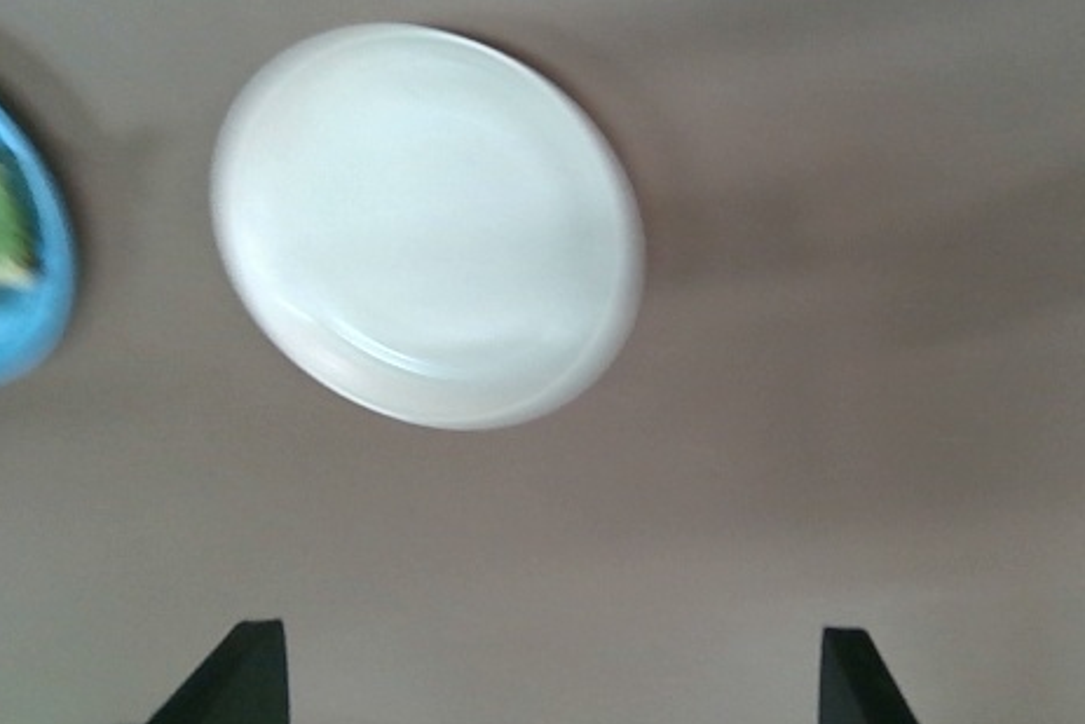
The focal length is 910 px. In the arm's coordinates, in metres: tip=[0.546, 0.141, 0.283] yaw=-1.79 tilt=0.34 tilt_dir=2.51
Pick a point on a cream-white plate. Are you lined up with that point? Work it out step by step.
Cream-white plate: pixel (432, 230)
Where the gripper would land: (678, 189)
Gap right in the picture ≈ -0.120 m
Gap up in the picture ≈ -0.024 m
Picture right, in the arm's axes = (cos(yaw), sin(yaw)) = (cos(-1.79), sin(-1.79)) = (-0.217, -0.976)
Picture up, in the arm's axes = (-sin(yaw), cos(yaw)) = (0.976, -0.217)
Move = gap right × picture right + gap up × picture up = -0.120 × (-0.217, -0.976) + (-0.024) × (0.976, -0.217) = (0.003, 0.122) m
Target = tip + move = (0.546, 0.141) + (0.003, 0.122) = (0.549, 0.263) m
Length of the move = √(0.003² + 0.122²) = 0.122 m
Lined up (within 0.02 m)? 0.122 ≥ 0.02, so no
